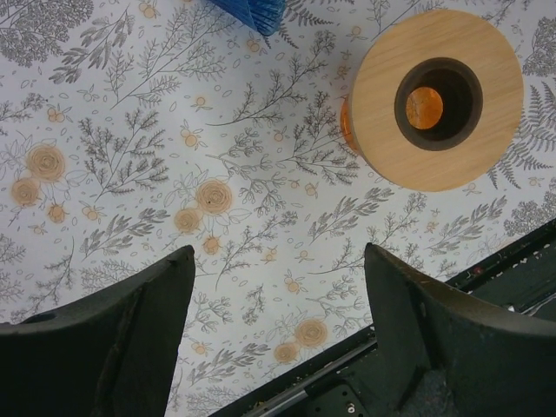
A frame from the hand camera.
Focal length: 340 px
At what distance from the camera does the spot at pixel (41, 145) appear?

35.7cm.

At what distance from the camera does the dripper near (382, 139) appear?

23.2cm.

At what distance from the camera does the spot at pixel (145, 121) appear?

35.8cm.

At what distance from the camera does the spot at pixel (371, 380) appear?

42.9cm.

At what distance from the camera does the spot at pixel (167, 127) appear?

36.0cm.

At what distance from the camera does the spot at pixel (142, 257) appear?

38.7cm.

